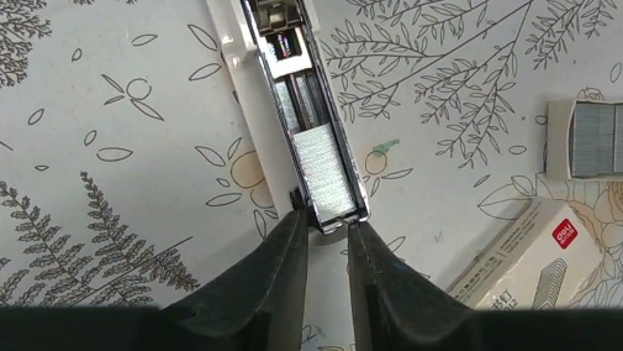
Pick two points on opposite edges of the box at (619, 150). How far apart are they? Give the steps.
Actual size ≈ 3.0 cm
Edge pixels: (619, 101), (619, 179)
Size in the image = 179 - 101 = 78 px
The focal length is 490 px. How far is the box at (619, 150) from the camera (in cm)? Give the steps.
Distance from the camera = focal length · actual size / size in the image = 490 · 3.0 / 78 = 18.8 cm
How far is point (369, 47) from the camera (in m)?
0.164
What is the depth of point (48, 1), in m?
0.138
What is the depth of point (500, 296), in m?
0.163
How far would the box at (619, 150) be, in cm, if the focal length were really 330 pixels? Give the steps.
Distance from the camera = focal length · actual size / size in the image = 330 · 3.0 / 78 = 12.7 cm
